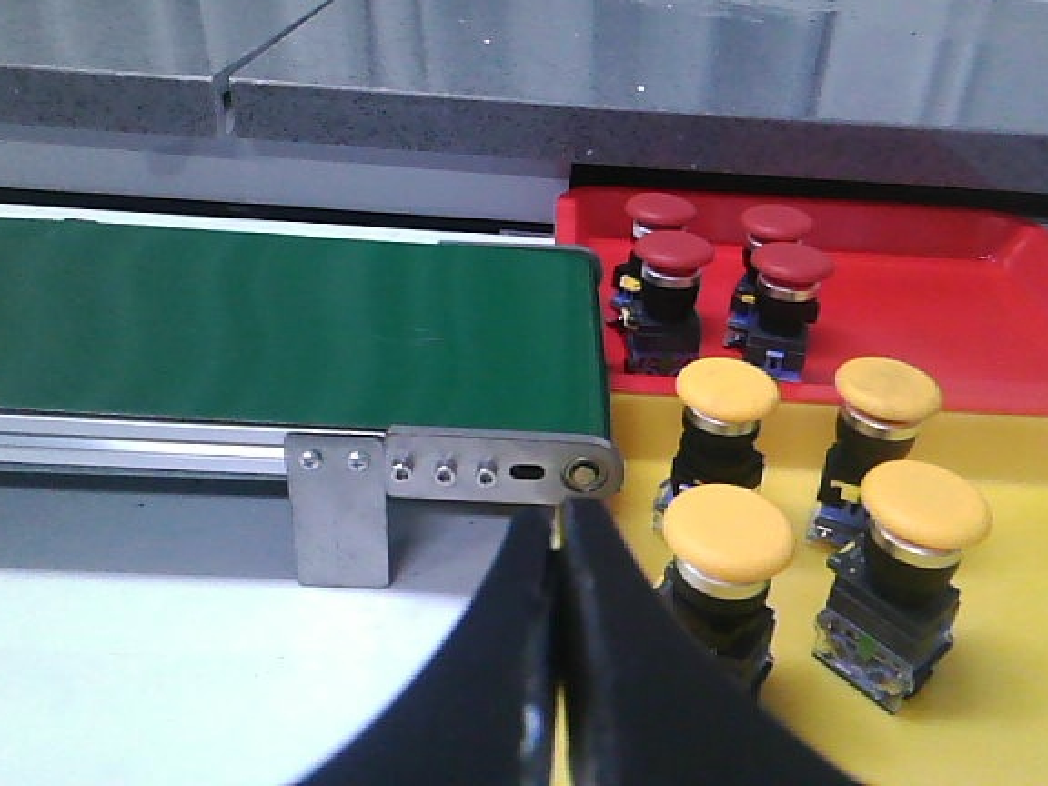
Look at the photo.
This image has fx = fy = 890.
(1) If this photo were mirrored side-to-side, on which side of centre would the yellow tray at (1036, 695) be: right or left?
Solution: left
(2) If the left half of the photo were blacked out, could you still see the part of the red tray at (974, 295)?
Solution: yes
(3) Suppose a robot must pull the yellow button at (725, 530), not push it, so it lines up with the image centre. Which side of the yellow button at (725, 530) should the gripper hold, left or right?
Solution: left
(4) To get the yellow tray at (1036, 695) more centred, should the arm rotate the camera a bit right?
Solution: yes
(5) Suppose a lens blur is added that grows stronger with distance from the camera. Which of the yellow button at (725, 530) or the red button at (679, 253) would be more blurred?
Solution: the red button
